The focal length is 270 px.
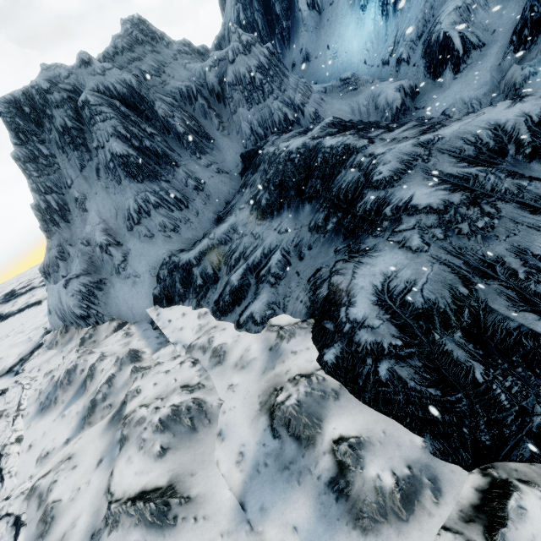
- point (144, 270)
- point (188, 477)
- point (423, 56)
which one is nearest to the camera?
point (188, 477)

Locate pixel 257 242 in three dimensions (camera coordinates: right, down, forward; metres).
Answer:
(-0.50, -1.08, 10.27)

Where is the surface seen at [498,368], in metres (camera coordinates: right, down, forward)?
(3.63, 1.57, 4.31)

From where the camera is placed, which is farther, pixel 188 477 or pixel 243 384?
pixel 243 384

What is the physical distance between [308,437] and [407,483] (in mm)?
1680

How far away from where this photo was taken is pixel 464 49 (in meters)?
12.9

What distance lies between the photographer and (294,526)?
14.4ft

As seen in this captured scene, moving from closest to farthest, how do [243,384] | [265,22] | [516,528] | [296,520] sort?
1. [516,528]
2. [296,520]
3. [243,384]
4. [265,22]

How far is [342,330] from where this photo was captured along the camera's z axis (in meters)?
5.64

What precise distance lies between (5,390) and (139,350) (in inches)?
281

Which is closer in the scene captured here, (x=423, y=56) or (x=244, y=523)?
(x=244, y=523)

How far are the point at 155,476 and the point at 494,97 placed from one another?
18.0 meters

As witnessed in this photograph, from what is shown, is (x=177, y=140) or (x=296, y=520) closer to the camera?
(x=296, y=520)

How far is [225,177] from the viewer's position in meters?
15.6

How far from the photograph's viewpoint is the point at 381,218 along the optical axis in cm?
668

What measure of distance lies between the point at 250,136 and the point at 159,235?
25.4 ft

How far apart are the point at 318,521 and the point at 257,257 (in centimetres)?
709

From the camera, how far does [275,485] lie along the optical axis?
16.2ft

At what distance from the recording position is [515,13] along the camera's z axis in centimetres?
1217

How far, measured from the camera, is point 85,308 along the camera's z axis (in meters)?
12.4

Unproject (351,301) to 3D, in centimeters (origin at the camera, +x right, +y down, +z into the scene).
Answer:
(174, 67, 584)

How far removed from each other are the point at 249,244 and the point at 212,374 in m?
4.93

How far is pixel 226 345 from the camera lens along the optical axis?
805 cm
